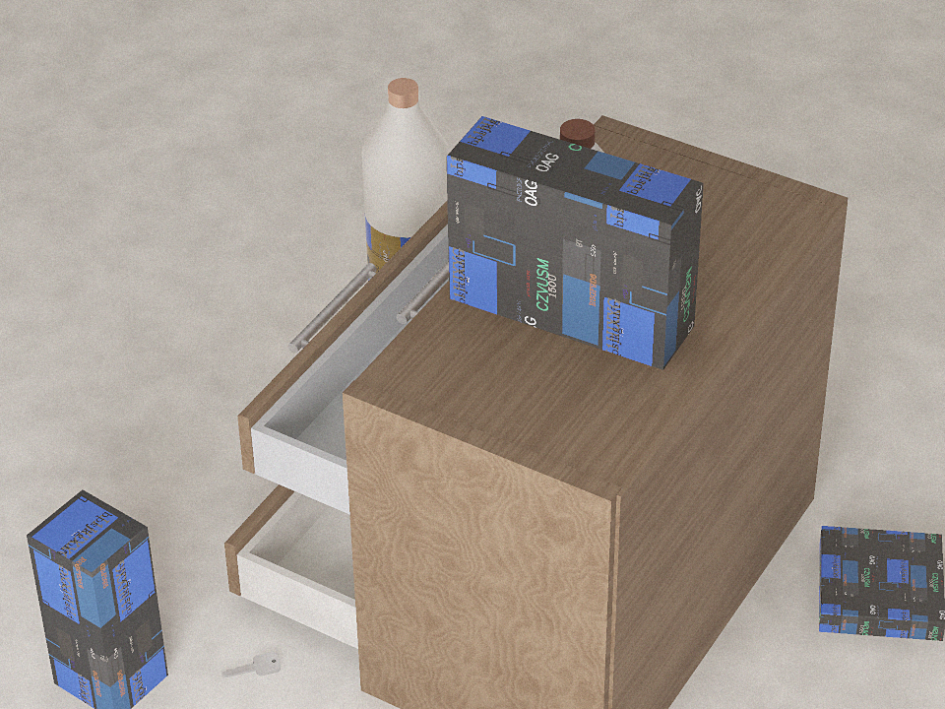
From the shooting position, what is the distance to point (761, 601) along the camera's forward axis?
233.1cm

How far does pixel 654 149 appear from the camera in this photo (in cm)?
225.3

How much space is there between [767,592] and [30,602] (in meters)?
0.70

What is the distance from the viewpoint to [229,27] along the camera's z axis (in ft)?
10.06

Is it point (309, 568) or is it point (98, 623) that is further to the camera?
point (309, 568)

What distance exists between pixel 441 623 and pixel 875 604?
43.5 cm

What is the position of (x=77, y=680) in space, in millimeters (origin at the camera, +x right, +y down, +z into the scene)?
(-359, 296, 2230)

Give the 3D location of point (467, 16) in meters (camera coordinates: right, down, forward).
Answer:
(-0.007, -0.424, 3.080)

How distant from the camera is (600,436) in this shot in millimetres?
1967

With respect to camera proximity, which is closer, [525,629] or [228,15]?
[525,629]

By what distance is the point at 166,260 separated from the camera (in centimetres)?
272.4

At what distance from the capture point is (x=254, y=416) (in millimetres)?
2152

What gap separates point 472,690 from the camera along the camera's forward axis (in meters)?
2.16

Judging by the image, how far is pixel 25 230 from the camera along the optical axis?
276.6 cm

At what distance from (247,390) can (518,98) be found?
1.938ft

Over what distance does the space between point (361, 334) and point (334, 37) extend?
0.87 metres

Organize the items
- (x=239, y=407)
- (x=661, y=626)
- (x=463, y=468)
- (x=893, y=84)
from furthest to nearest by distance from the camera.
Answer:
(x=893, y=84)
(x=239, y=407)
(x=661, y=626)
(x=463, y=468)
